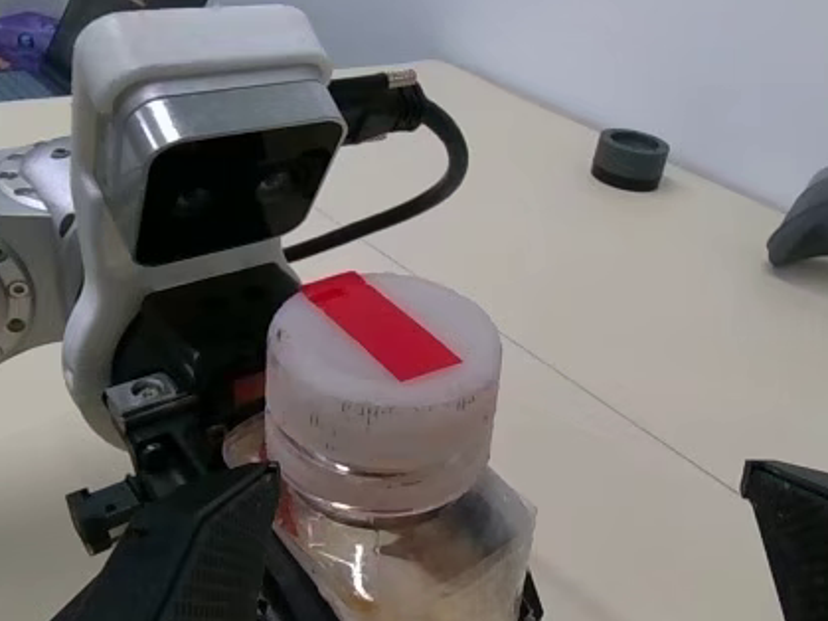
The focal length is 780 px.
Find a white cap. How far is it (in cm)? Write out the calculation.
Position in the image: (372, 442)
Edge pixels: (265, 387), (496, 400)
Span in the image = sqrt((496 - 265)^2 + (400 - 387)^2) = 231 px
Real span: about 3.7 cm
Depth = focal length * real span / span in the image = 780 * 3.7 / 231 = 12.5 cm
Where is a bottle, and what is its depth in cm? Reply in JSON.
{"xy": [412, 538], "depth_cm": 13.2}
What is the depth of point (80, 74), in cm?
14.1
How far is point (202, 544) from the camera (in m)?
0.075
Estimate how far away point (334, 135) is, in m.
0.155
